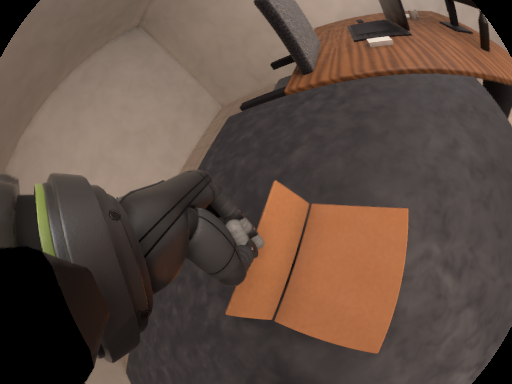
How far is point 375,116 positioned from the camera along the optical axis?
1.021 ft

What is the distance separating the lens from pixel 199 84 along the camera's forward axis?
326.7 centimetres

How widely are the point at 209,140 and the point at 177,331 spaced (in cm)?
307.1

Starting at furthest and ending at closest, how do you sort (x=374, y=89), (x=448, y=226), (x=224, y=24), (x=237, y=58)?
(x=237, y=58) → (x=224, y=24) → (x=374, y=89) → (x=448, y=226)

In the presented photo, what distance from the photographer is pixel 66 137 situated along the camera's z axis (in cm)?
141.7

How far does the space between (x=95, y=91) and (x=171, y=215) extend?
3517 mm

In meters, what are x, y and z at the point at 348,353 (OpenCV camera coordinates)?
(0.128, 0.224, 0.142)

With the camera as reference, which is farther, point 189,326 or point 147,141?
point 147,141

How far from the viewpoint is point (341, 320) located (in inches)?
4.74

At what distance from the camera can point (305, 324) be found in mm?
137

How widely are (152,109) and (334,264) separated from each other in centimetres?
350.2

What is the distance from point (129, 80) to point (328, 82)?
3.374 meters

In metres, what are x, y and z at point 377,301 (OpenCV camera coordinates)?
(0.112, 0.101, 0.111)

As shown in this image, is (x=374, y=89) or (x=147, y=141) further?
(x=147, y=141)

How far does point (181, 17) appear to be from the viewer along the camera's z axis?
175.5 cm

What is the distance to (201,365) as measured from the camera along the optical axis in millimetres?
233

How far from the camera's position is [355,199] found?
263 millimetres

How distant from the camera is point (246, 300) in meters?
0.148

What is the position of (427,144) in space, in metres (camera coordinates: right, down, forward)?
(0.327, -0.090, 0.207)

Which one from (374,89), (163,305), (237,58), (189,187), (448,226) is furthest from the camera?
(237,58)

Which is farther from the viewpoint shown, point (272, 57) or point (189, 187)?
point (272, 57)

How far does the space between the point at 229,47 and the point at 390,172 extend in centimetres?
331.3

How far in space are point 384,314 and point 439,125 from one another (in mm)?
377
